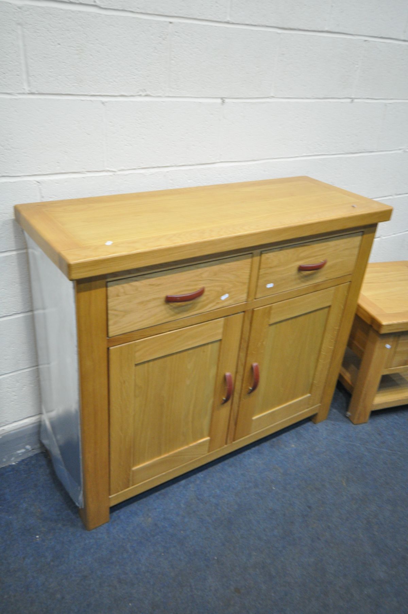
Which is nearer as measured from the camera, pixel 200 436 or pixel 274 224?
pixel 274 224

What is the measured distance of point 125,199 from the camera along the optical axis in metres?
1.36

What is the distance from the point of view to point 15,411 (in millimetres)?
1549

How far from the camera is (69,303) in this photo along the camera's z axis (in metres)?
1.06

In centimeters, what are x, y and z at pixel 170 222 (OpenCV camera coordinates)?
(-8, -21, 121)

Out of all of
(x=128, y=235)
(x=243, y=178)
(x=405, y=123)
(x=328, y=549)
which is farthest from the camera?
(x=405, y=123)

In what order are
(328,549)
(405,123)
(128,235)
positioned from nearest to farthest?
(128,235)
(328,549)
(405,123)

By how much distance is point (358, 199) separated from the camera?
155 cm

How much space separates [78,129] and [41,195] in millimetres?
202

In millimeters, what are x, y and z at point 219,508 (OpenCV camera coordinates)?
(48, 626, 1490)

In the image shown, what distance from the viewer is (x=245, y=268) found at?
4.18 feet

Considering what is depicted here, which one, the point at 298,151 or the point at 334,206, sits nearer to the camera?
the point at 334,206

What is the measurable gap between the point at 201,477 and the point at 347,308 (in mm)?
749

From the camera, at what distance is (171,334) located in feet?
4.01

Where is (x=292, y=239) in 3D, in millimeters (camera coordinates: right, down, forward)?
(245, -187, 1327)

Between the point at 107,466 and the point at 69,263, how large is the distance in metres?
0.62

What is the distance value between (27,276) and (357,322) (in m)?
1.19

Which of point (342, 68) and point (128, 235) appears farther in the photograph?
point (342, 68)

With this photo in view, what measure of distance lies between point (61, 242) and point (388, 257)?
1.77 metres

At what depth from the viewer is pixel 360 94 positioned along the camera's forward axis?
182 cm

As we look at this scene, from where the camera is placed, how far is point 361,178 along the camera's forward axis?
79.2 inches

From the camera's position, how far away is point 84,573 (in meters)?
1.27

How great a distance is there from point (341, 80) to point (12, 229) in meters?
1.26
